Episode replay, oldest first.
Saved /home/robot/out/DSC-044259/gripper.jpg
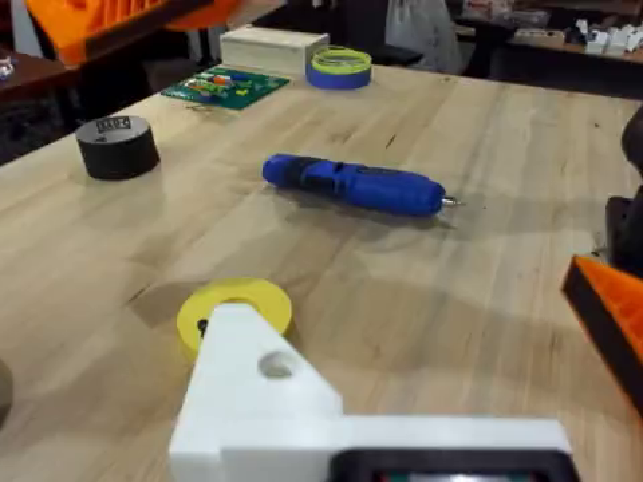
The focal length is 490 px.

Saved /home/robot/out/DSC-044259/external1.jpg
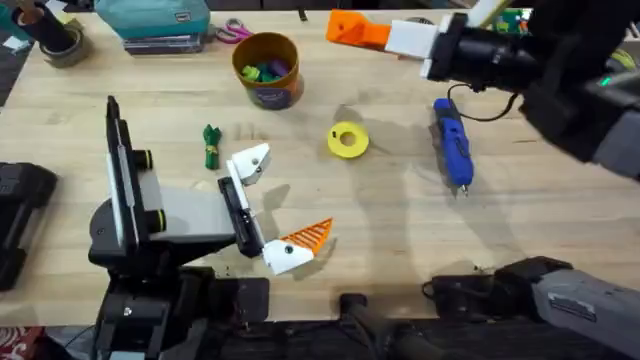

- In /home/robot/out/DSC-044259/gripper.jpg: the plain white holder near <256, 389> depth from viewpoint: 123 millimeters
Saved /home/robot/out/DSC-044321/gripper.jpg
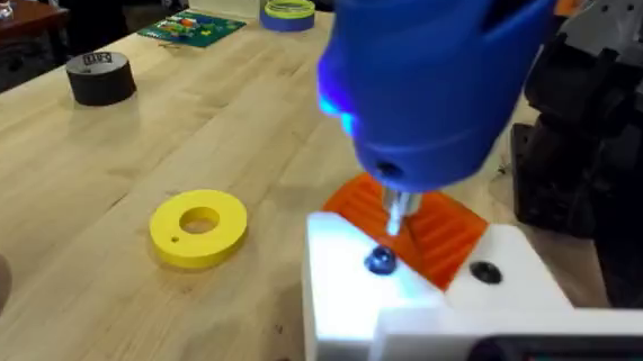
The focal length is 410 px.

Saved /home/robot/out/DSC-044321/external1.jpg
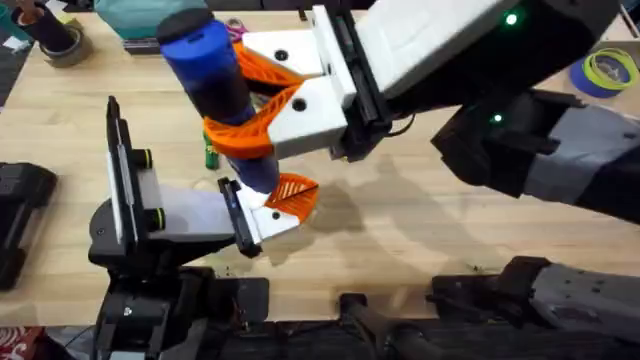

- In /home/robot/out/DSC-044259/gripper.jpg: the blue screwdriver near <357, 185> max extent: 225 millimeters
